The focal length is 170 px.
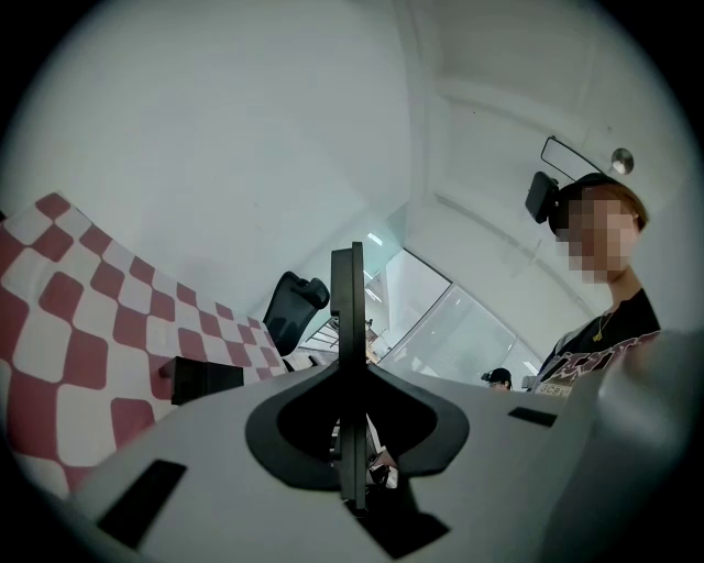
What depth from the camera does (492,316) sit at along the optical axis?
178.8 centimetres

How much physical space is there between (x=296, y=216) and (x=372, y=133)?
84.3 cm

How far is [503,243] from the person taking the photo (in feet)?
6.69

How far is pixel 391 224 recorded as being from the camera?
72.95 inches

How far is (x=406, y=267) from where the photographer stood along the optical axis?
2.73 metres

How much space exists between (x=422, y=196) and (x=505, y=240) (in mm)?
1474

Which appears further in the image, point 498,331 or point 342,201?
point 498,331

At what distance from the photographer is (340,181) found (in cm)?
111.1

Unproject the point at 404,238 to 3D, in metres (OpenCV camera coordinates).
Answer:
(0.724, -0.637, 2.241)

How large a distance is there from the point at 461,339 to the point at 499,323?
60.8 centimetres

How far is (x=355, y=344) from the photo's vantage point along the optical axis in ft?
0.33

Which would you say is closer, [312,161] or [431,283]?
[312,161]

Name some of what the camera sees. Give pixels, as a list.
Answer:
- dark block (204, 381)

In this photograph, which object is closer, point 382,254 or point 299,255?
point 299,255

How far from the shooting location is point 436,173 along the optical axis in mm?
2071

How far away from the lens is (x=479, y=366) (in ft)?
5.30

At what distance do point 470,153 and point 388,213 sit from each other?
1.57 meters

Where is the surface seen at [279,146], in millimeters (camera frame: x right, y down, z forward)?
(-398, -747, 712)
